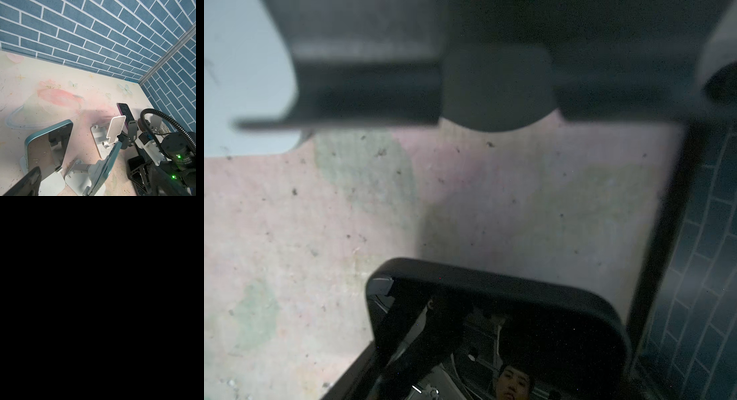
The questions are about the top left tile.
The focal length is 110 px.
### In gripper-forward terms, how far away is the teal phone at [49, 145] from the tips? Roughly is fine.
Close to 7 centimeters.

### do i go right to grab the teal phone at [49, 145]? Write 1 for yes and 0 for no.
0

